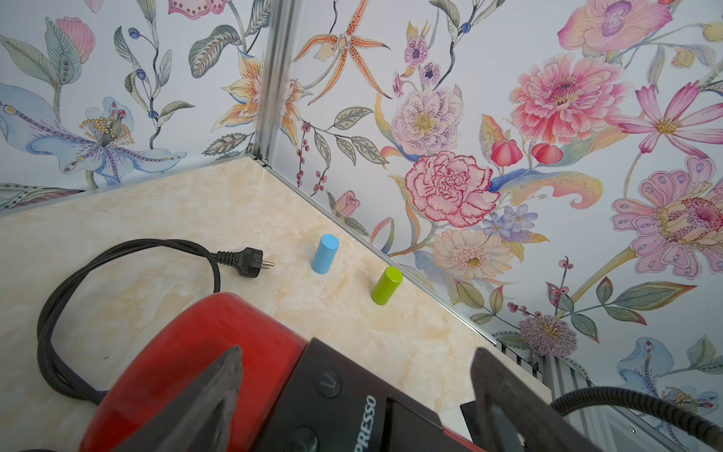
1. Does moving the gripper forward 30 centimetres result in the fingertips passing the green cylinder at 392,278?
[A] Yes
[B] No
[A] Yes
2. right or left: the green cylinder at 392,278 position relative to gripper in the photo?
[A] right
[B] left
[A] right
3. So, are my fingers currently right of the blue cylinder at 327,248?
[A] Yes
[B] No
[A] Yes
